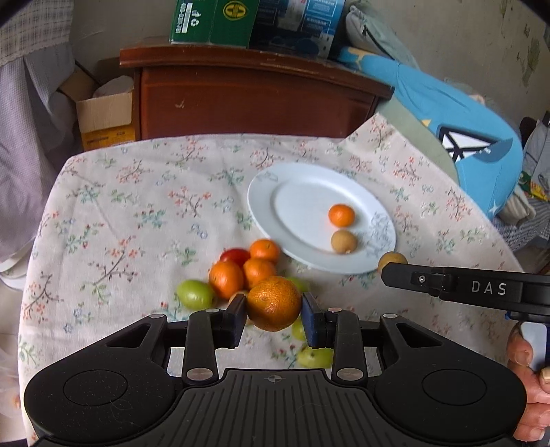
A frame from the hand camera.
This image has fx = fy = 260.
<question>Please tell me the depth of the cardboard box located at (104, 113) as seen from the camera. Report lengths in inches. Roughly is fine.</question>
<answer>15</answer>
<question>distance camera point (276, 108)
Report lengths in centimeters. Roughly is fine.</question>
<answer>41</answer>
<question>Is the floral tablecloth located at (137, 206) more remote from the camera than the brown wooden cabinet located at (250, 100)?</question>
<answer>no</answer>
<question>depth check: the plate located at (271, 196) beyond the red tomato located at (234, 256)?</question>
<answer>yes</answer>
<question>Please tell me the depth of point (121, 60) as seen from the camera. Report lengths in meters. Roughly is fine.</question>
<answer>0.24</answer>
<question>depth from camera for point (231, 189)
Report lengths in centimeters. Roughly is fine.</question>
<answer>33</answer>
